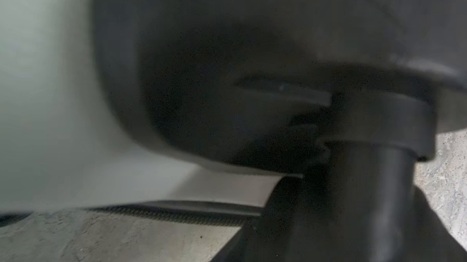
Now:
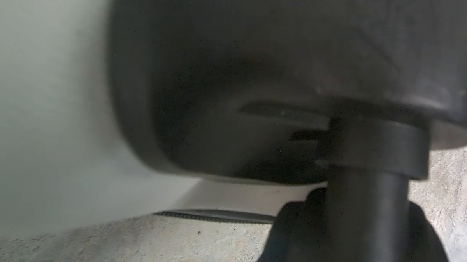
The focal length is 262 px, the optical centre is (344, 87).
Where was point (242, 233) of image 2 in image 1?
out of view
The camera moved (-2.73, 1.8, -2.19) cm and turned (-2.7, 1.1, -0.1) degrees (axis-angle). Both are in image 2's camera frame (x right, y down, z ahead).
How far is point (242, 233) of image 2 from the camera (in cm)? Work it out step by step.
Same point in image 1: out of view, so can't triangulate
Depth by eye ~ 22.2 cm
